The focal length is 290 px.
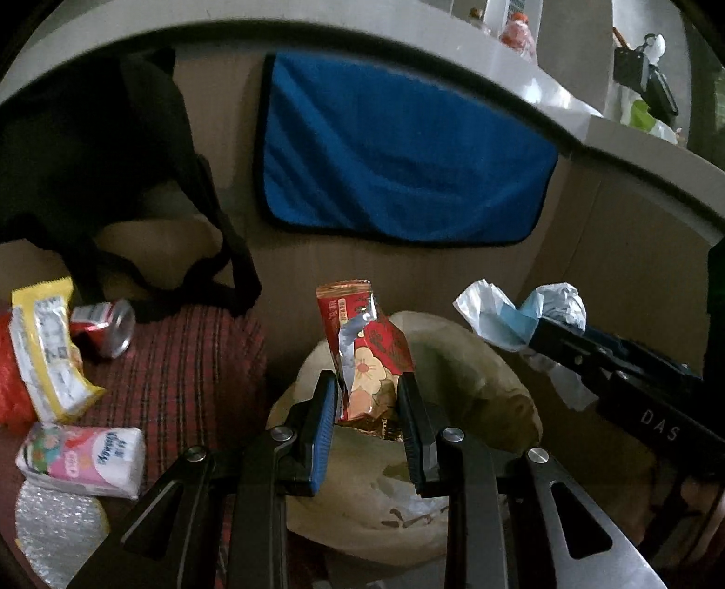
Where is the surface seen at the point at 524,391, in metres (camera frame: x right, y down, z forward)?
(0.167, 0.098, 0.249)

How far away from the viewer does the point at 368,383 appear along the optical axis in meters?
0.12

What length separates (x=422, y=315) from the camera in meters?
0.32

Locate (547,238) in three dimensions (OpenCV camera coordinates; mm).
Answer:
(288, -89, 375)

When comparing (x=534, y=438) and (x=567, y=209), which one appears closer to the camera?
(x=534, y=438)

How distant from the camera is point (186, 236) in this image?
245 mm

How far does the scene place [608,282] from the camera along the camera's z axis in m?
0.28

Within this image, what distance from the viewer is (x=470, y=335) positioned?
0.31 metres

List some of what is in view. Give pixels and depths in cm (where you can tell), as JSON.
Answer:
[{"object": "pink tissue pack", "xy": [81, 460]}, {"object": "red snack wrapper", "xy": [365, 348], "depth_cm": 12.4}, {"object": "open cream trash bag", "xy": [486, 376], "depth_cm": 28.3}, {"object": "yellow packet", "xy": [49, 344]}, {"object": "red can", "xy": [104, 330]}, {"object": "blue towel", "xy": [402, 153], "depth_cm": 24.7}]

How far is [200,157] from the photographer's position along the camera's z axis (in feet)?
0.65

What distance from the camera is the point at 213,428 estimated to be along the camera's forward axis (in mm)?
174

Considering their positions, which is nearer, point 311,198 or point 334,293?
point 334,293

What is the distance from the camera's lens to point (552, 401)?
35.5 cm

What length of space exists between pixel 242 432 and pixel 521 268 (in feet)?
1.42

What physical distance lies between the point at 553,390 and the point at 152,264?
564 mm

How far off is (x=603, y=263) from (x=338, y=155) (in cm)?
36.0

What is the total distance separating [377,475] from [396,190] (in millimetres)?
246

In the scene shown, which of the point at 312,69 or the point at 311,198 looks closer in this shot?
the point at 312,69
